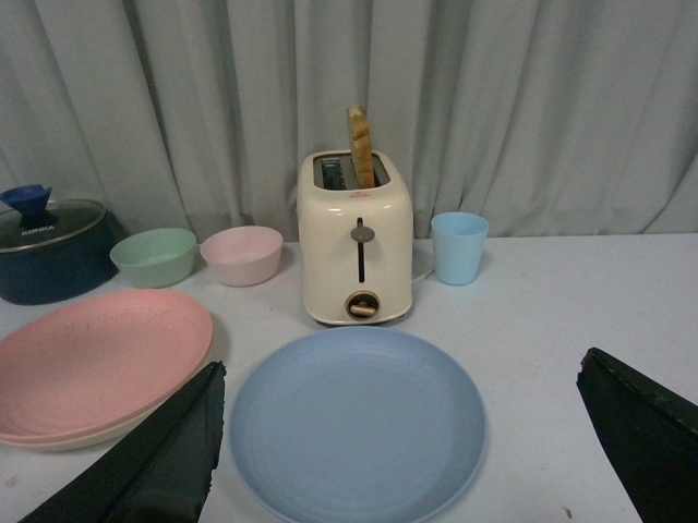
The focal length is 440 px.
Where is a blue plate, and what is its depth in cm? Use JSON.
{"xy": [359, 423], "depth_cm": 39.3}
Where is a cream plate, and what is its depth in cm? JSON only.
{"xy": [55, 441], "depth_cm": 35.6}
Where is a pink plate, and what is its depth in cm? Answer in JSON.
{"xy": [99, 361], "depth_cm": 47.2}
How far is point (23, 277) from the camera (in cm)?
55.3
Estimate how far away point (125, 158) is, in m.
0.62
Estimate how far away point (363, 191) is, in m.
0.48
